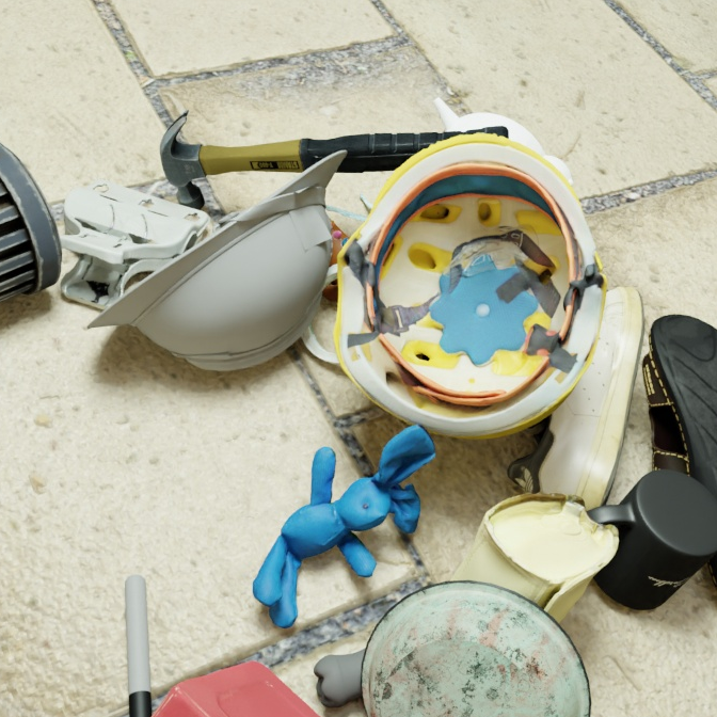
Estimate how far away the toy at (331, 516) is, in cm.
75.2
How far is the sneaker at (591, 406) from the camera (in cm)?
87.1
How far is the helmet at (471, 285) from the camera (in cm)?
80.1
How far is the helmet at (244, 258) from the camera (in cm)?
85.1
